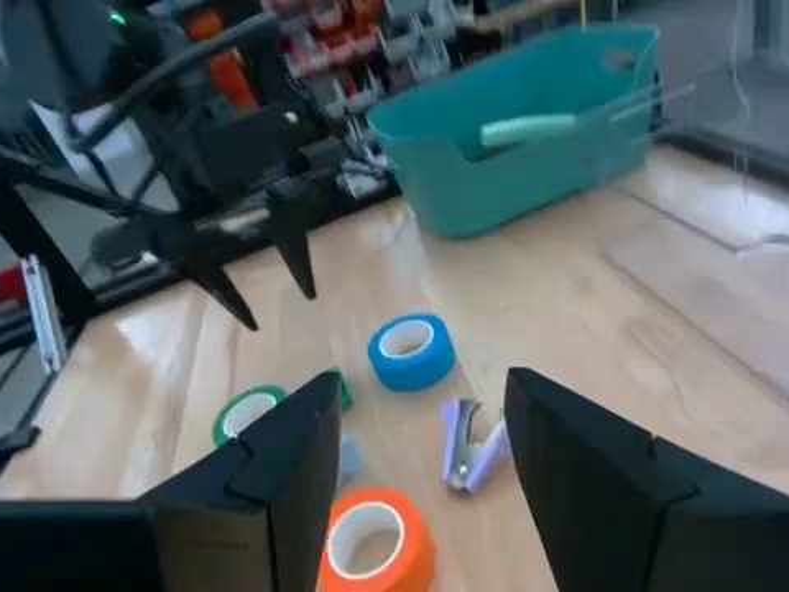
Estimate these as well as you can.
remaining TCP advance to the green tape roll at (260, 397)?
25.8 cm.
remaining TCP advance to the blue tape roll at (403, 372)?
24.2 cm.
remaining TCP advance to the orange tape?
13.5 cm.
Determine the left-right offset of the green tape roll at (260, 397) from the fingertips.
I'd say 9.6 cm to the left.
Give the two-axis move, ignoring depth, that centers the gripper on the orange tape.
0.8 cm to the left and 15.3 cm down to line up with the orange tape.
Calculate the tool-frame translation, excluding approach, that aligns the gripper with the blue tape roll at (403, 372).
In the tool frame, pointing the fingers straight at the blue tape roll at (403, 372) calls for a shift of 1.2 cm to the right and 12.6 cm down.
